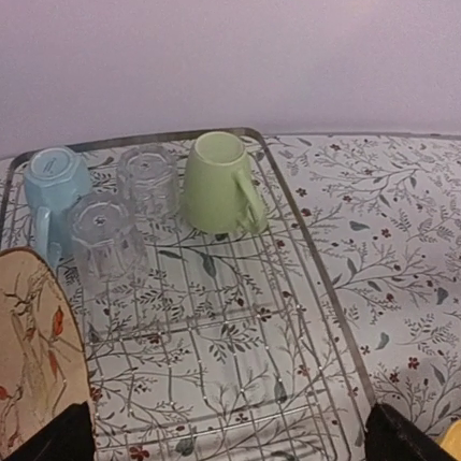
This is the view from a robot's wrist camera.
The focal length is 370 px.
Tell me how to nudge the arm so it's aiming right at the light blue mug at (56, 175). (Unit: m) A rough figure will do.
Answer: 0.17 m to the left, 0.00 m up
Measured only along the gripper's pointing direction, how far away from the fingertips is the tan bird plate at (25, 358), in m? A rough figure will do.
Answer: Around 0.12 m
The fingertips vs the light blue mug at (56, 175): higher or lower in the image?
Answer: Lower
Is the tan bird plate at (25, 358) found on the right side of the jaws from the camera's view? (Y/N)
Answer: N
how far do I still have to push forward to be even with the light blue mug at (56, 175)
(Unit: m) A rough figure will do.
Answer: Around 0.26 m
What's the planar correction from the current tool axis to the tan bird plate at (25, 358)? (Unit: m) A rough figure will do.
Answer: 0.16 m to the left, 0.10 m down
